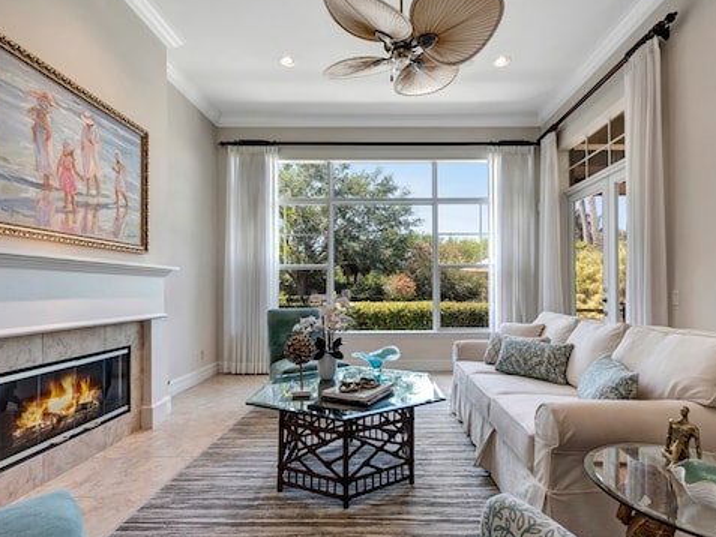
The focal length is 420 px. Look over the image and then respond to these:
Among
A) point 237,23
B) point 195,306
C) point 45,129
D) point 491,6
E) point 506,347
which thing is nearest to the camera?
point 491,6

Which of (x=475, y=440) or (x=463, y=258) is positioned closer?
(x=475, y=440)

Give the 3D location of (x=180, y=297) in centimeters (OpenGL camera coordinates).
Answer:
(-186, -32, -462)

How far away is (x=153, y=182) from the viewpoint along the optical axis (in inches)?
145

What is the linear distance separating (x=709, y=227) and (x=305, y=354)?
2.68 meters

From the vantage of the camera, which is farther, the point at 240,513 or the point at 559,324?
the point at 559,324

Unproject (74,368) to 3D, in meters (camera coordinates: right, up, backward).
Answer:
(-1.78, -0.64, -2.79)

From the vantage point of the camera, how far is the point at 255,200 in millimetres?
5540

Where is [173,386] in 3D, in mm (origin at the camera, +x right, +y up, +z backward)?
(-1863, -1207, -4412)

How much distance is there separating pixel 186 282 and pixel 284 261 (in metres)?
1.33

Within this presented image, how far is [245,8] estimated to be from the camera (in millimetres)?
3484

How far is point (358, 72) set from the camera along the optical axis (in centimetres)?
281

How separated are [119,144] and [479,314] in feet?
14.2

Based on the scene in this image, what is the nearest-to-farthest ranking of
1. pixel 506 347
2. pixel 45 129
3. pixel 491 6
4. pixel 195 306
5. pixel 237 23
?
pixel 491 6, pixel 45 129, pixel 506 347, pixel 237 23, pixel 195 306

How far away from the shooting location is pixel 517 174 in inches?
211

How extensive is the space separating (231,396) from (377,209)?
9.63 ft

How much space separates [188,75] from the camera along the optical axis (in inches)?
183

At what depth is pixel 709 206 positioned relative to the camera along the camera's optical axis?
100 inches

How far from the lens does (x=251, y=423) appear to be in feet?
11.3

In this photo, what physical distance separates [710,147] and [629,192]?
0.65m

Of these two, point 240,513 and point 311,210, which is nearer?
point 240,513

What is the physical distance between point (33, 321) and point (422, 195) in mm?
4366

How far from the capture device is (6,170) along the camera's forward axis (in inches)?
89.8
